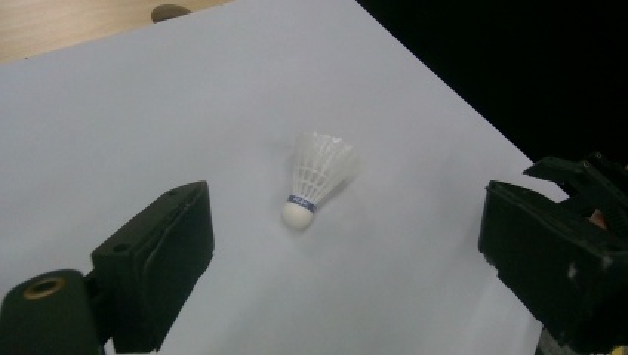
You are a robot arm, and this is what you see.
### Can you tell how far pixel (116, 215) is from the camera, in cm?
23.4cm.

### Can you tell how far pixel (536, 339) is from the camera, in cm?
31.3cm.

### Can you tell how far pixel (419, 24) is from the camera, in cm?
69.3cm.

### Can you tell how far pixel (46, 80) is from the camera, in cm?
26.2cm.

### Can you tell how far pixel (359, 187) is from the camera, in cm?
32.3cm.

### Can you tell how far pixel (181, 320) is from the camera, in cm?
21.8cm.

